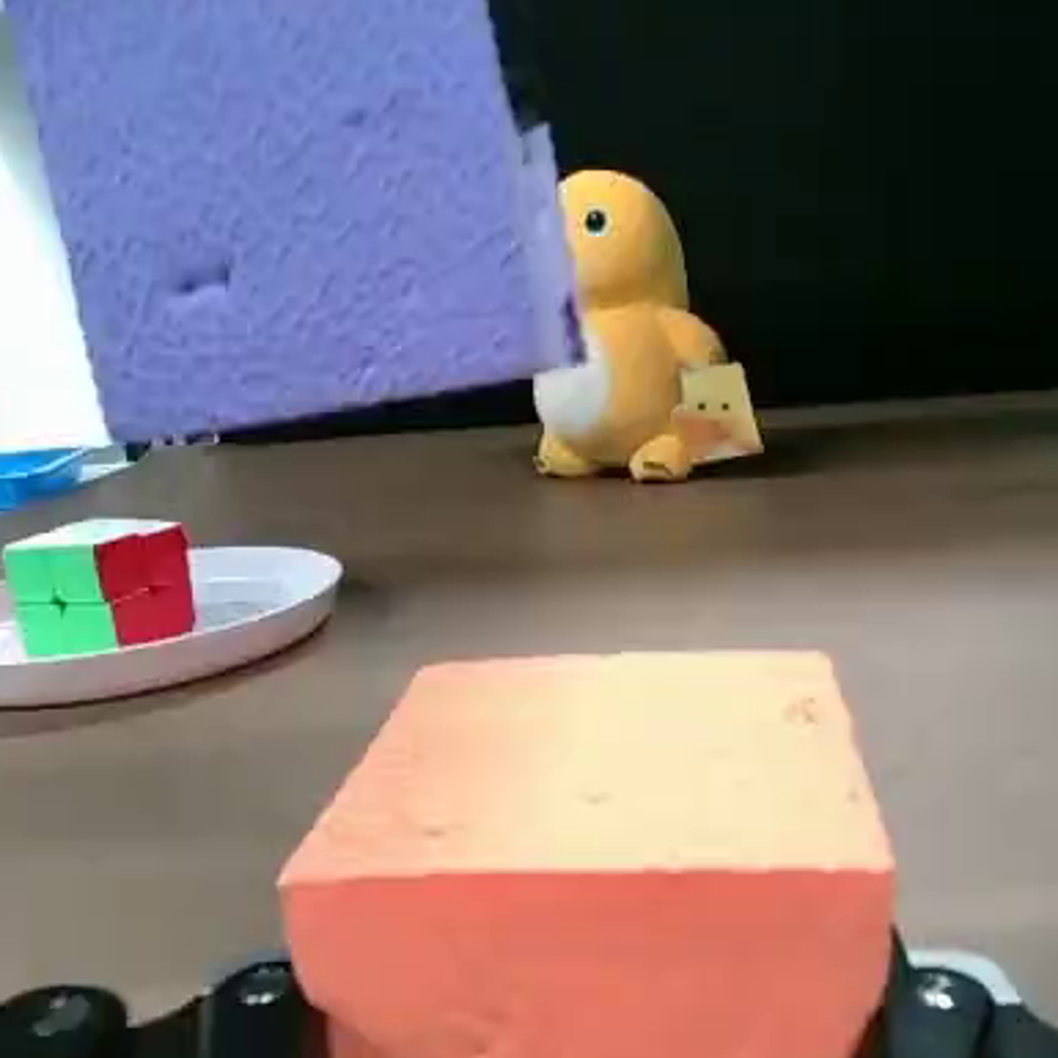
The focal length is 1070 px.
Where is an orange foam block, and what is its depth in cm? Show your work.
Position in the image: (592, 894)
Edge pixels: (287, 917), (888, 917)
Size in the image = 888 - 287 = 601 px
Actual size ≈ 5.9 cm
Distance from the camera = focal length · actual size / size in the image = 1070 · 5.9 / 601 = 10.5 cm
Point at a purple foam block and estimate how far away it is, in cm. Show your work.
Position in the image: (311, 226)
Edge pixels: (58, 208), (512, 122)
Size in the image = √((512 - 58)² + (208 - 122)²) = 462 px
Actual size ≈ 9.6 cm
Distance from the camera = focal length · actual size / size in the image = 1070 · 9.6 / 462 = 22.2 cm
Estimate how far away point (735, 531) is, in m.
0.632
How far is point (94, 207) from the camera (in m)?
0.221
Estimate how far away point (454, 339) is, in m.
0.232
